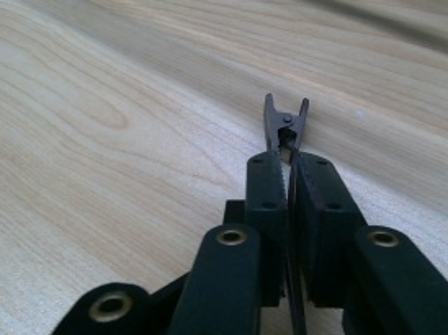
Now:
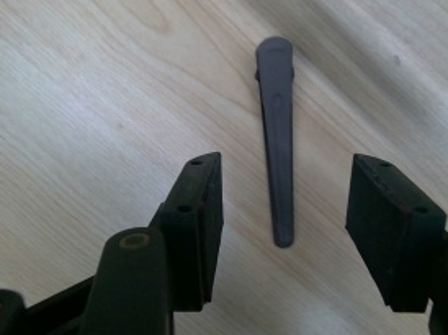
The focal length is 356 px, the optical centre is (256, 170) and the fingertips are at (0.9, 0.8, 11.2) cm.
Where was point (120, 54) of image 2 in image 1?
[75, 153]
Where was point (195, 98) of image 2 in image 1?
[153, 180]
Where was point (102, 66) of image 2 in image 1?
[55, 165]
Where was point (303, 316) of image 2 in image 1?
out of view
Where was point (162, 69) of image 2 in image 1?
[119, 158]
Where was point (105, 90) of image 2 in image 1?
[52, 187]
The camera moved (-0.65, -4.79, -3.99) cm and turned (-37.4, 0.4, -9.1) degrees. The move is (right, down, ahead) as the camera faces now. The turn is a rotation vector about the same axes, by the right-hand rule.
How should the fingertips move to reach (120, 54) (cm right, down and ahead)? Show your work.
Match in image 1: (75, 153)
Lens distortion: small
Without the rotation = (75, 153) rotated by (37.4, -0.4, 9.1) degrees = (38, -176)
Shift in y = -176 - 54 = -230 px
Pixels from centre = -176 - 170 = -346 px
Depth = (focal length * move down - pixels from centre * move ahead) / shift = (356 * (-4.79) - (-346) * (-3.99)) / (-230) = (-1705.24 - 1380.54) / (-230) = -3085.78 / (-230) = 13.4 cm
Right of the camera = (x - centre x) * depth / focal length = (120 - 256) * 13.4 / 356 = -5.1 cm
Down from the camera = (y - centre y) * depth / focal length = (54 - 170) * 13.4 / 356 = -4.4 cm
Offset = (right, down, depth) - fingertips = (-5.1, -4.4, 13.4) - (0.9, 0.8, 11.2) = (-6.0, -5.2, 2.2) cm
Is that point where the fingertips would close? no
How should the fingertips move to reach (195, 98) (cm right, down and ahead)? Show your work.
Match in image 1: (153, 180)
Lens distortion: small
Without the rotation = (153, 180) rotated by (37.4, -0.4, 9.1) degrees = (146, -110)
Shift in y = -110 - 98 = -208 px
Pixels from centre = -110 - 170 = -280 px
Depth = (focal length * move down - pixels from centre * move ahead) / shift = (356 * (-4.79) - (-280) * (-3.99)) / (-208) = (-1705.24 - 1117.2) / (-208) = -2822.44 / (-208) = 13.6 cm
Right of the camera = (x - centre x) * depth / focal length = (195 - 256) * 13.6 / 356 = -2.3 cm
Down from the camera = (y - centre y) * depth / focal length = (98 - 170) * 13.6 / 356 = -2.8 cm
Offset = (right, down, depth) - fingertips = (-2.3, -2.8, 13.6) - (0.9, 0.8, 11.2) = (-3.2, -3.6, 2.4) cm
Is that point where the fingertips would close? no
